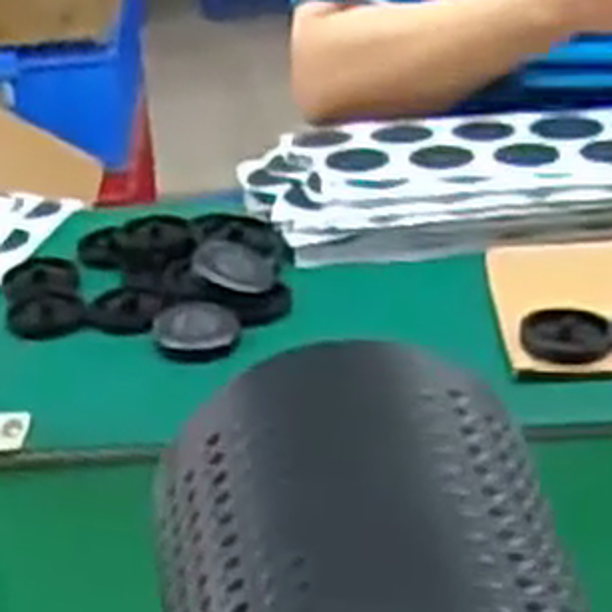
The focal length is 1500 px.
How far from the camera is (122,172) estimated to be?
2338mm

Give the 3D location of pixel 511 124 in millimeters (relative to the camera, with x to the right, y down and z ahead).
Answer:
(140, -123, 1066)

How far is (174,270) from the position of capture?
3.228ft

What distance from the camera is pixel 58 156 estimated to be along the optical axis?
145.3cm

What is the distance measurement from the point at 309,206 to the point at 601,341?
23.0cm

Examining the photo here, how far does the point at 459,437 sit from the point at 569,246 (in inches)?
31.51

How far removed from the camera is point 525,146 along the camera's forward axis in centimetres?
103.4

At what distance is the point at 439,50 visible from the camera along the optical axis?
110.6cm

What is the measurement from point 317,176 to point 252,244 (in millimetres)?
71

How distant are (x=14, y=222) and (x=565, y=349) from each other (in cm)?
43.6

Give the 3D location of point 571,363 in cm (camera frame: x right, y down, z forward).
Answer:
(15.0, 3.3, 86.4)

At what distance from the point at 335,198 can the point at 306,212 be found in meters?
0.022

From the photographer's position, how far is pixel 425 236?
3.305ft

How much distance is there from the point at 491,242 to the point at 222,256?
0.617ft

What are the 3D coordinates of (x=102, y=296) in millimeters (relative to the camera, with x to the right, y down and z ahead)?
(-131, -7, 970)

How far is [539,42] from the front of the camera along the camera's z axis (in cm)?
108.8

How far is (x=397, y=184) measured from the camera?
1011mm

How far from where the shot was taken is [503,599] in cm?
16.3
